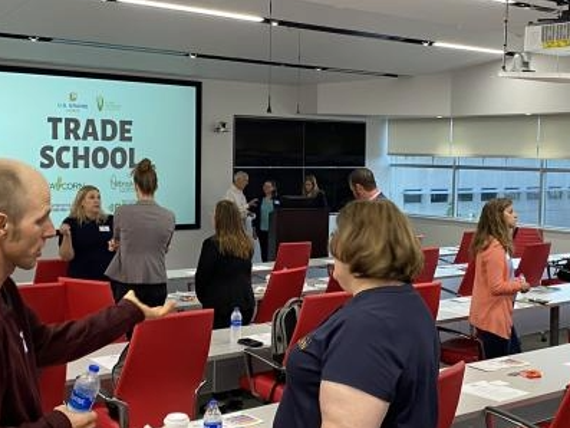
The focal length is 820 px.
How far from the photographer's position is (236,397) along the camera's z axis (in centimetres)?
616

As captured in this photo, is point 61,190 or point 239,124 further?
point 239,124

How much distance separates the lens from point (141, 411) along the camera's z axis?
13.2 ft

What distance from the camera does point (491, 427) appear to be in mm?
3633

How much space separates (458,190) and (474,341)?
8559 mm

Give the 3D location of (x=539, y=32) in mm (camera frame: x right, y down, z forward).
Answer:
(1975, -1412, 6274)

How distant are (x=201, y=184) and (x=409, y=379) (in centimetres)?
1101

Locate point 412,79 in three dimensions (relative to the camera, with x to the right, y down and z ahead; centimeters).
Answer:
(215, -225, 1368)

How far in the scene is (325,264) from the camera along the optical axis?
9282mm

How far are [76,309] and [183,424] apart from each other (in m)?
2.22

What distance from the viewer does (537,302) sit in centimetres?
639

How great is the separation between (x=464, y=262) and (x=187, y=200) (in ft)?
16.0

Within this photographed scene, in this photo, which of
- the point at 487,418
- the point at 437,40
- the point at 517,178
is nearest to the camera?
the point at 487,418

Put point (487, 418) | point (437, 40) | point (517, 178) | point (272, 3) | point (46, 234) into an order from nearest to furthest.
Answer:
1. point (46, 234)
2. point (487, 418)
3. point (272, 3)
4. point (437, 40)
5. point (517, 178)

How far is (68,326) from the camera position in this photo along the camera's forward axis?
221cm

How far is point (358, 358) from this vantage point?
6.42 feet

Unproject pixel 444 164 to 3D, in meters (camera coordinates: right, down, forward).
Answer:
(2.81, -0.87, 14.34)

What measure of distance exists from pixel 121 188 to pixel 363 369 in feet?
32.8

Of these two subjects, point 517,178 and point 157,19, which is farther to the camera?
point 517,178

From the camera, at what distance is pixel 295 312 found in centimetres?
444

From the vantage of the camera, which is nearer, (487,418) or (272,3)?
(487,418)

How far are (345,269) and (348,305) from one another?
113 mm

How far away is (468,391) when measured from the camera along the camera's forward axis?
3.82 metres
